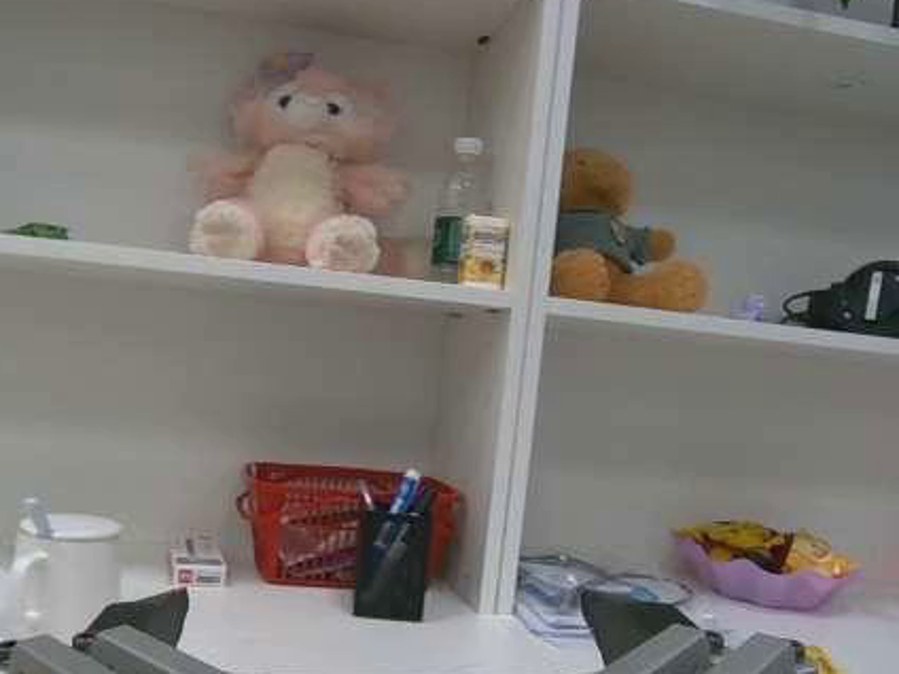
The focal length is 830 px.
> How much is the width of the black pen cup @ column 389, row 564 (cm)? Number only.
6.9
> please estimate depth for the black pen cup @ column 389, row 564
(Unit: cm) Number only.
84.4
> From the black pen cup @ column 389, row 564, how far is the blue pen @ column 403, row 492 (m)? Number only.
0.086
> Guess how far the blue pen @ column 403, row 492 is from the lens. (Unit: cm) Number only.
89.2
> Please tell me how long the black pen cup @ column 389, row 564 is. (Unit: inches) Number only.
4.2
